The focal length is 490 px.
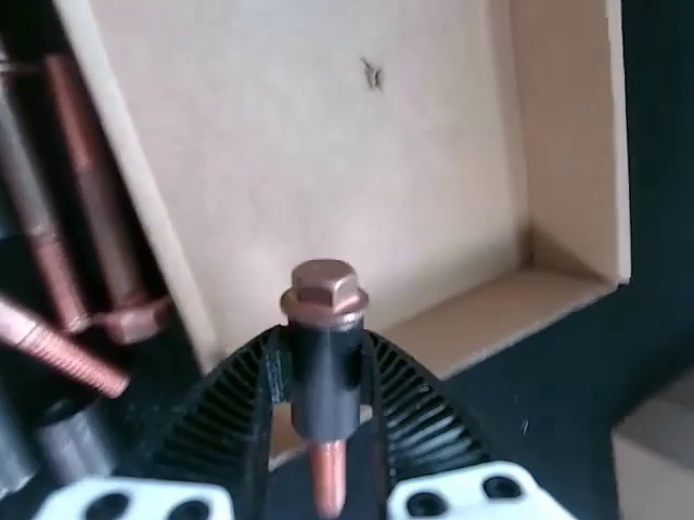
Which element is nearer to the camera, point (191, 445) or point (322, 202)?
point (191, 445)

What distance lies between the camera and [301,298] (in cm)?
11.8

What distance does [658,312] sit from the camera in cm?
30.1

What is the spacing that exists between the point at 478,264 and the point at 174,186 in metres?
0.141

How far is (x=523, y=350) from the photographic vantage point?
0.246 meters

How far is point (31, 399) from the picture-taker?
0.149 m

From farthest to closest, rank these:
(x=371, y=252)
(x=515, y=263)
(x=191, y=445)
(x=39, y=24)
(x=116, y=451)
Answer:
(x=515, y=263), (x=371, y=252), (x=116, y=451), (x=39, y=24), (x=191, y=445)

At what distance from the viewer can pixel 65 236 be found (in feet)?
0.479

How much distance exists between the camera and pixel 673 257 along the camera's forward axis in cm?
30.1

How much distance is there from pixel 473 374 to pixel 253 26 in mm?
173

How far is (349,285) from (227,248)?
6.8cm

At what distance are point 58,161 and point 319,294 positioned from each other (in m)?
0.089

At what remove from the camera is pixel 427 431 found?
9.2cm

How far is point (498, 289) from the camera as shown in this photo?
9.05 inches

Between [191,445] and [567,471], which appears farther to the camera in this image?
[567,471]

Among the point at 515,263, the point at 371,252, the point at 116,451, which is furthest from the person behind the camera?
the point at 515,263

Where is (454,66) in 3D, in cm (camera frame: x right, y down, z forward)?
(4.7, -7.7, 20.6)

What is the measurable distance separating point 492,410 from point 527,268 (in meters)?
0.072

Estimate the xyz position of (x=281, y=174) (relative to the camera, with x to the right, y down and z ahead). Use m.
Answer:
(-0.022, -0.028, 0.175)

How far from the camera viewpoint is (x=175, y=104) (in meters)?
0.154

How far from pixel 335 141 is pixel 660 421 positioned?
10.40 inches

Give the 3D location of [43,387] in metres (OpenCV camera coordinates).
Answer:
(-0.090, 0.041, 0.150)
